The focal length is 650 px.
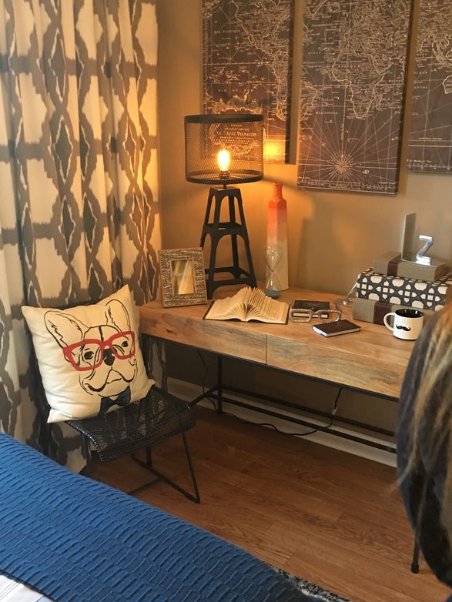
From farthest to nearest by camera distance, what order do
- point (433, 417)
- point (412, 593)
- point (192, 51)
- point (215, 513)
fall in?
point (192, 51), point (215, 513), point (412, 593), point (433, 417)

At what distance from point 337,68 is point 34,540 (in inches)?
79.2

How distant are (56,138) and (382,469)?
1.85m

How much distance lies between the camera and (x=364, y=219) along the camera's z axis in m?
2.60

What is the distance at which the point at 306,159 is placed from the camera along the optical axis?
267 cm

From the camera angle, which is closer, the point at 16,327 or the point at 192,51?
the point at 16,327

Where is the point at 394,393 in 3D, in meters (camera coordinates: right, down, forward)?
(0.54, 0.30, 2.07)

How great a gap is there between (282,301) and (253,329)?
1.09ft

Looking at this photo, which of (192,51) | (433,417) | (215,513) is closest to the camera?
(433,417)

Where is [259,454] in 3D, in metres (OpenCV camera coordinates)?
(0.15, 0.67, 2.82)

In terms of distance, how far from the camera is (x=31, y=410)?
2.46 meters

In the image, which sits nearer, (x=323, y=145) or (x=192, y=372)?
(x=323, y=145)

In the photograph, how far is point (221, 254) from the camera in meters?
3.03

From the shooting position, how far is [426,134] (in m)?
2.37

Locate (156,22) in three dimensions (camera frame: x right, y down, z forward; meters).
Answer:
(-0.30, -1.22, 2.85)

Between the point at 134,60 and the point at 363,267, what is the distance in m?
1.28

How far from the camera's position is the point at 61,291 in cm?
246

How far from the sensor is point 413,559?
7.03ft

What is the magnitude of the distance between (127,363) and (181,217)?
36.4 inches

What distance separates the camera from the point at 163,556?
1246mm

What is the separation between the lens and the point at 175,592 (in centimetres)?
116

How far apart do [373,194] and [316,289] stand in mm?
477

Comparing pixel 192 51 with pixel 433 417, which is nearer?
pixel 433 417
